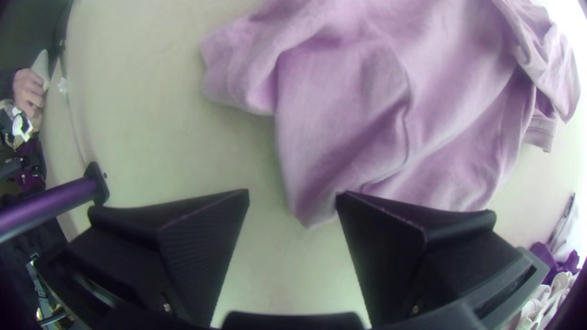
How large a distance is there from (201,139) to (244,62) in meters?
0.07

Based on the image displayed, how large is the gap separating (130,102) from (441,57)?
0.731 feet

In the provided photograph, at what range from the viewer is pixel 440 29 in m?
0.08

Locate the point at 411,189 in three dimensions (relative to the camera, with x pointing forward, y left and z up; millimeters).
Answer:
(95, -61, -26)

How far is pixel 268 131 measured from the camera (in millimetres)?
124

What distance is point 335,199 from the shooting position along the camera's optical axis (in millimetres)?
94

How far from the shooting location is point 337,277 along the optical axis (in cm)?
13.3

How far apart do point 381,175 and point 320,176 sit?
1.11 inches

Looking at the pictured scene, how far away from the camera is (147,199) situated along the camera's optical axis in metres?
0.14

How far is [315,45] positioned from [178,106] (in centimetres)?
10.0

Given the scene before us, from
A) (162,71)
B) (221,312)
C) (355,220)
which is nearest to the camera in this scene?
(355,220)

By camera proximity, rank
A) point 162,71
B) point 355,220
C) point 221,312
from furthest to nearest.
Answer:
point 221,312, point 162,71, point 355,220

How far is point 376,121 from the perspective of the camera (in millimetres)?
87

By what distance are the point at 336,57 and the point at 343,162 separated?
4.7 centimetres

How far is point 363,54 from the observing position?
0.09 meters

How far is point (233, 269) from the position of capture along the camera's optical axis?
0.468 ft

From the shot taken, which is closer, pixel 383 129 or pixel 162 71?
pixel 383 129

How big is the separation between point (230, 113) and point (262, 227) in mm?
78

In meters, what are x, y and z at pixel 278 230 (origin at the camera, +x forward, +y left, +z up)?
(0.132, 0.011, -0.061)

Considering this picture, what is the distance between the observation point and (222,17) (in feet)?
0.39

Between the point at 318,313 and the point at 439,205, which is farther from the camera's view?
the point at 318,313

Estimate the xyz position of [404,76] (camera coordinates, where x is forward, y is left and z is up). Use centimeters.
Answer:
(8.0, -4.8, 2.8)

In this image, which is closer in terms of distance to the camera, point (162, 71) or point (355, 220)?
point (355, 220)
